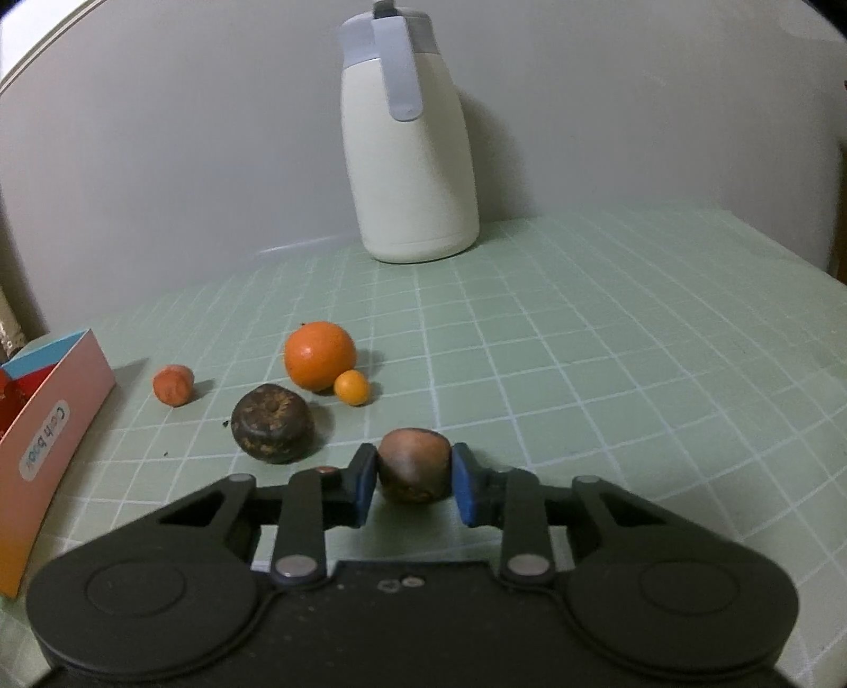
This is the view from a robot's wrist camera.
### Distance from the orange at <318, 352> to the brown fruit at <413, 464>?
10.5 cm

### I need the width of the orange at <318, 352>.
4.2 cm

